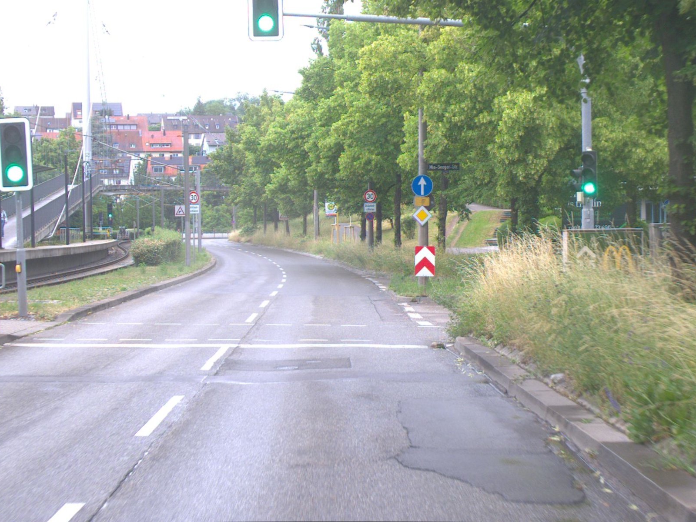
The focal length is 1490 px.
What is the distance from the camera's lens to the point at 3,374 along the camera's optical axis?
1766 cm

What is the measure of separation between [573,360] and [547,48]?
3.66 metres

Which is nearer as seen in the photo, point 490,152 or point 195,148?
point 490,152

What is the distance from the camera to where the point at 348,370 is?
59.9 feet

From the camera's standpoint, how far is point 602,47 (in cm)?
1674

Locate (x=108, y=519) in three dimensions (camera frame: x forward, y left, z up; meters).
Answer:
(8.45, 1.36, -1.46)

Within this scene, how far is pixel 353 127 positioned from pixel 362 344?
3647 centimetres

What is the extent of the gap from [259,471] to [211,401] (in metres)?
4.34

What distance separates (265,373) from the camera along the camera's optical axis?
18455 millimetres

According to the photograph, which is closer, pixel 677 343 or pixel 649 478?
pixel 649 478

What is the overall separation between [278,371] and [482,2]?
211 inches

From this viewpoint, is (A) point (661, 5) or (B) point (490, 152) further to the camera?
(B) point (490, 152)

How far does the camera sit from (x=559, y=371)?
14792 millimetres

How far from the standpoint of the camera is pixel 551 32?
55.6 ft

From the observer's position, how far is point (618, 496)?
9.31m

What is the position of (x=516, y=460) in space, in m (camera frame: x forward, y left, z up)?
(10.78, -1.22, -1.43)

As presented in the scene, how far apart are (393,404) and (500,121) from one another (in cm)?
2337

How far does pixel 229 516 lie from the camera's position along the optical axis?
854 centimetres

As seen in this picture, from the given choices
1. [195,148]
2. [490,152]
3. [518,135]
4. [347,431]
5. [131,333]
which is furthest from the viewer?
[195,148]

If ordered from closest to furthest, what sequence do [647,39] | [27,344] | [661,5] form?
[661,5] → [647,39] → [27,344]

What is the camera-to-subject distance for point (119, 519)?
8.49 m

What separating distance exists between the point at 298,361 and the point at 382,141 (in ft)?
130

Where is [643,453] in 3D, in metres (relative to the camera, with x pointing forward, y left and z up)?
(9.92, -1.96, -1.27)
